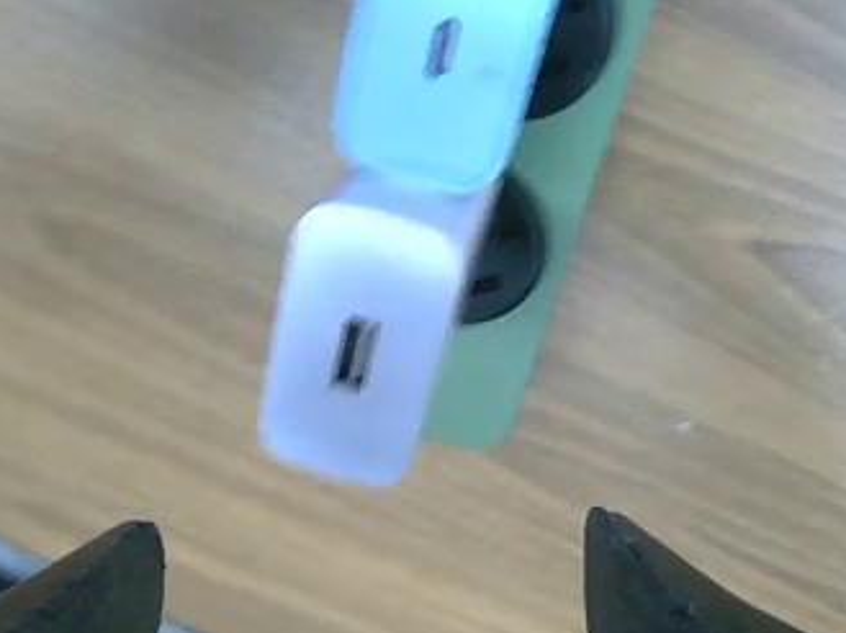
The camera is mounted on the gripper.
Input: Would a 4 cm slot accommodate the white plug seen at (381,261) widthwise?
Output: yes
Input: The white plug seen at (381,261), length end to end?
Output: around 5 cm
